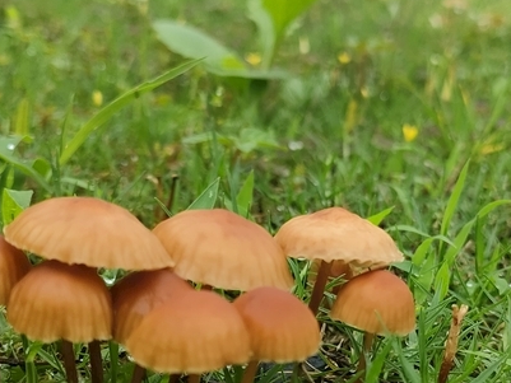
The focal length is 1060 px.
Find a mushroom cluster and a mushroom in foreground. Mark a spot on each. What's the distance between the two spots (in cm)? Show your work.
Mushroom cluster: at (168, 290), depth ~ 17.3 cm
Mushroom in foreground: at (88, 241), depth ~ 17.0 cm
Gap in the image plane ~ 1.5 cm
Depth gap = 17.3 - 17.0 = 0.3 cm
Total distance = sqrt(gap in the image plane**2 + depth gap**2) = sqrt(1.5**2 + 0.3**2) = 1.5 cm
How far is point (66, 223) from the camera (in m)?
0.172
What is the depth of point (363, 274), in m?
0.198
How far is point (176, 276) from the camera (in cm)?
17.8
